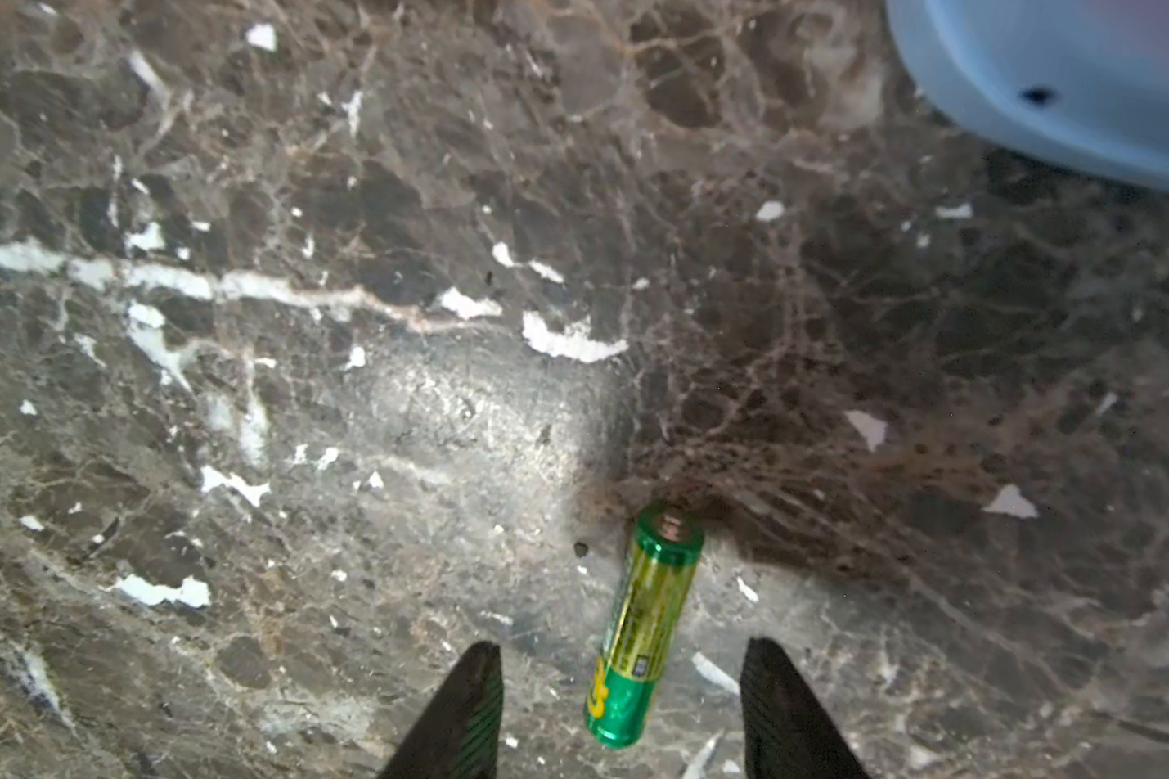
Find the distance between the battery at pixel (641, 625) and the table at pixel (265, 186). I need it in centimeters. Just the number.
Answer: 11.2
What is the maximum extent of the battery in centimeters? Just the number.
Answer: 5.0
how wide would u say the battery is
I need it in centimeters. Just the number.
Answer: 1.2
